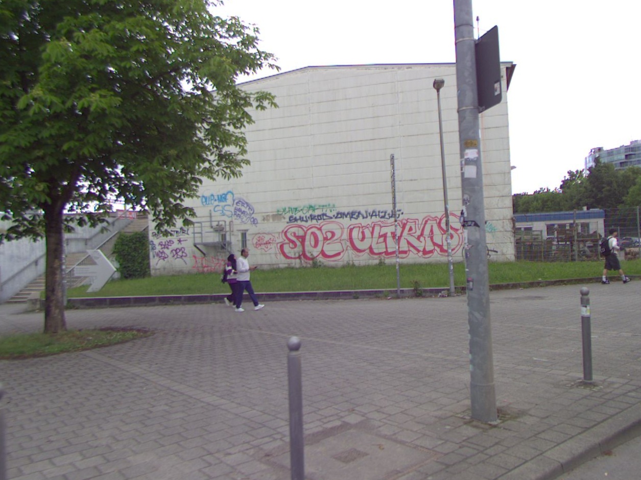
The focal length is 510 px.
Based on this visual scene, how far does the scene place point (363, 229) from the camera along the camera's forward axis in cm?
2403

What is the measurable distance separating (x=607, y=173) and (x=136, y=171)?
252ft

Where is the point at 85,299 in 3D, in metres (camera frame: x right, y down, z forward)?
(-8.52, 2.06, 18.57)

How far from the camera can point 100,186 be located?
11.3 m

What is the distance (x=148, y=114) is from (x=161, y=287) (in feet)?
35.7

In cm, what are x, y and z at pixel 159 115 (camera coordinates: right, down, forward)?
(-301, -225, 949)

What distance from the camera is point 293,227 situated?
2495 centimetres

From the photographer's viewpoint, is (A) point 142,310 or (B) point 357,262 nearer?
(A) point 142,310

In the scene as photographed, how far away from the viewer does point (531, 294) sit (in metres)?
14.1

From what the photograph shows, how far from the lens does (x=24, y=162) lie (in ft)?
33.6

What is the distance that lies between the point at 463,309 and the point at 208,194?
17629 mm

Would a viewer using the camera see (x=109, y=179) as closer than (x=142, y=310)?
Yes

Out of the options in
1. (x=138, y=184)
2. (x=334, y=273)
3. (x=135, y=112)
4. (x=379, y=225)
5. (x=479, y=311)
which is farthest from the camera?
(x=379, y=225)

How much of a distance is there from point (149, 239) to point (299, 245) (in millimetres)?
8334

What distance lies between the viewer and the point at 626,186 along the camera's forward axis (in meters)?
70.0

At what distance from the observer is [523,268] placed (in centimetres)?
1778

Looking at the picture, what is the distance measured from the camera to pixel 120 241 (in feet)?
92.2

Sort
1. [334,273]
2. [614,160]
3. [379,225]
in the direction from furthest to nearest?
[614,160]
[379,225]
[334,273]

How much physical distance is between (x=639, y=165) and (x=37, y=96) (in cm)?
7931

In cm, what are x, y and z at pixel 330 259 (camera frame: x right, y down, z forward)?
(47, 91, 2449)

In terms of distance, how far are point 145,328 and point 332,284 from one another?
22.4 feet

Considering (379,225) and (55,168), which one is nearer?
(55,168)

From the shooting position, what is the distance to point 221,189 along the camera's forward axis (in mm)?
25944
